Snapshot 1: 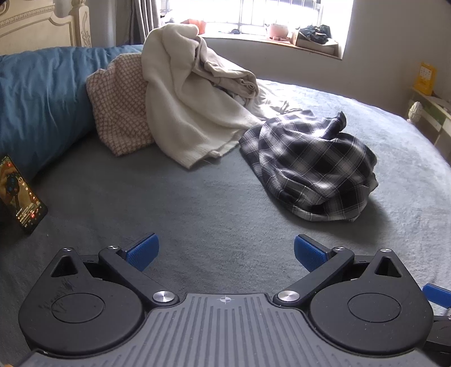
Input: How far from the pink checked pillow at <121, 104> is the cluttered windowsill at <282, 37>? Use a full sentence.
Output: From the cluttered windowsill at <282, 37> to the pink checked pillow at <121, 104> it is 1.662 m.
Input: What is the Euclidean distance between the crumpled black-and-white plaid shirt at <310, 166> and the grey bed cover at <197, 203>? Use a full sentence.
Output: The distance from the crumpled black-and-white plaid shirt at <310, 166> to the grey bed cover at <197, 203> is 0.210 m.
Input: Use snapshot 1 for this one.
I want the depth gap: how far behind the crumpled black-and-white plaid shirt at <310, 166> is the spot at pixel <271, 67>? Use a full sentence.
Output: Compared with the crumpled black-and-white plaid shirt at <310, 166>, the spot at pixel <271, 67> is farther from the lens by 1.013 m.
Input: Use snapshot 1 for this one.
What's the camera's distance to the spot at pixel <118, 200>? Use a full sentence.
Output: In camera coordinates, the spot at pixel <118, 200> has a depth of 0.341 m.
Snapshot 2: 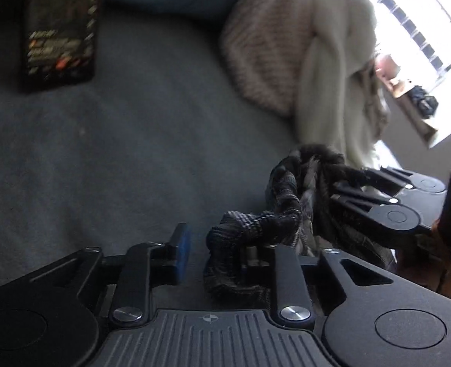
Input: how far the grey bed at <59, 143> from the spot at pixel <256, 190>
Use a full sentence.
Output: Measured point to point, the grey bed at <59, 143> and the spot at pixel <256, 190> are 0.187 m apart.
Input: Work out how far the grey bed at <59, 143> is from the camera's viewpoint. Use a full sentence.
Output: The distance between the lens and the grey bed at <59, 143> is 0.174 m.
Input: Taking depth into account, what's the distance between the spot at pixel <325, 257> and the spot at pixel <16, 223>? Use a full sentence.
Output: The real-world distance between the spot at pixel <325, 257> and the spot at pixel <16, 223> is approximately 0.157 m.
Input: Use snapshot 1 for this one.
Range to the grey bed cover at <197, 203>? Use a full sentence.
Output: The depth of the grey bed cover at <197, 203> is 0.349 m.
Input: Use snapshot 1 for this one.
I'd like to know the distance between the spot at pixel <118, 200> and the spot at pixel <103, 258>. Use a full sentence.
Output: The distance of the spot at pixel <118, 200> from the spot at pixel <103, 258> is about 0.297 m.
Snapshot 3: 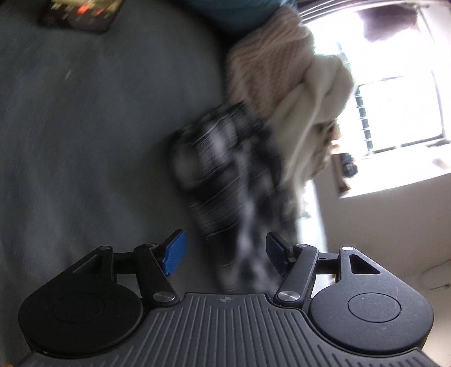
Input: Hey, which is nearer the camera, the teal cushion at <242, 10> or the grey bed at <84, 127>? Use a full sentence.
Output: Measured from the camera, the closer of the teal cushion at <242, 10> and the grey bed at <84, 127> is the grey bed.
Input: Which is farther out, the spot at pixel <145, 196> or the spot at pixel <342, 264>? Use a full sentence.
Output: Between the spot at pixel <145, 196> and the spot at pixel <342, 264>, the object deeper in the scene is the spot at pixel <145, 196>.
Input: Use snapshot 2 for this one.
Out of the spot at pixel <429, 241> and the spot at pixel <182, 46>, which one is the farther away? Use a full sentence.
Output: From the camera's viewpoint, the farther of the spot at pixel <429, 241> and the spot at pixel <182, 46> is the spot at pixel <182, 46>.
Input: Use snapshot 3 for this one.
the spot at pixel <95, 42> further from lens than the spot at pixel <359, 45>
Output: no
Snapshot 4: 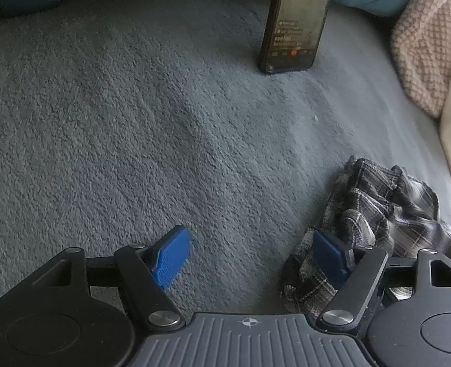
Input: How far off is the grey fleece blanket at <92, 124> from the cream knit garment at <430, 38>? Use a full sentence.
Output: Measured in 3D, the distance from the cream knit garment at <430, 38> to the grey fleece blanket at <92, 124> is 0.528 m.
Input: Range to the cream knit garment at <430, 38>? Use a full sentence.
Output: Measured from the camera, the cream knit garment at <430, 38> is 0.370 m away.
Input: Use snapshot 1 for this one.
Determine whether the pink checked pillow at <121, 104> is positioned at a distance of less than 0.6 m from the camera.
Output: yes
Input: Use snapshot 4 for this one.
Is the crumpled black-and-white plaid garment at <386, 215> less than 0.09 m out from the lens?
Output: no
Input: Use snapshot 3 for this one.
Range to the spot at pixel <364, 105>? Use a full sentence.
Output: Seen from the camera, the spot at pixel <364, 105> lies at a depth of 1.767 m.
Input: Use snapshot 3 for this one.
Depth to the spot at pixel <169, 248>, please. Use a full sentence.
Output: The depth of the spot at pixel <169, 248> is 0.100 m.
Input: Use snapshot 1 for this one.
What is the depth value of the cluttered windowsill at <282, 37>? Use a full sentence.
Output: From where the picture was taken, the cluttered windowsill at <282, 37> is about 1.468 m away.
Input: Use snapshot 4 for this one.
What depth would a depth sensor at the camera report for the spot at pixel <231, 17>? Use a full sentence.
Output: The depth of the spot at pixel <231, 17> is 0.245 m.
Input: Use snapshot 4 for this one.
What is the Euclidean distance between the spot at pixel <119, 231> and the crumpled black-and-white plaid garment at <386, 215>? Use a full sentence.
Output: The Euclidean distance from the spot at pixel <119, 231> to the crumpled black-and-white plaid garment at <386, 215> measures 0.187 m.
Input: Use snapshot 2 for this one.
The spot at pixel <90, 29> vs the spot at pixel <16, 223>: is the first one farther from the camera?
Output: yes
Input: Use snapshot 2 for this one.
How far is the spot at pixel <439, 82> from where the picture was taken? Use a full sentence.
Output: The spot at pixel <439, 82> sits 1.705 m from the camera.
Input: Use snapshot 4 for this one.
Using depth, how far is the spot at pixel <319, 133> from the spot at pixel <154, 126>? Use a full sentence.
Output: The distance from the spot at pixel <319, 133> to the spot at pixel <154, 126> is 0.143 m.
